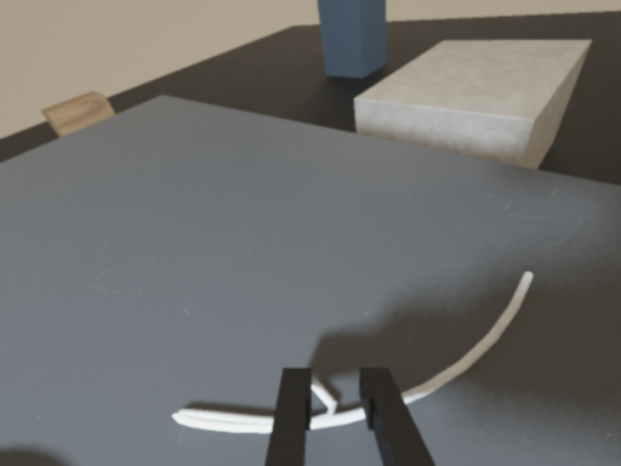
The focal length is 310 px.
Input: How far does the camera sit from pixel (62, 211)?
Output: That's 31.8 cm.
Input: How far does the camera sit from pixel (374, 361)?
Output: That's 15.3 cm.
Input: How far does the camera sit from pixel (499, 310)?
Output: That's 16.2 cm.
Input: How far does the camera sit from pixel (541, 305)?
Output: That's 16.0 cm.
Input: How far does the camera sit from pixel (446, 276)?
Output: That's 18.3 cm.
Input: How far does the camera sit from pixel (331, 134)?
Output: That's 34.8 cm.
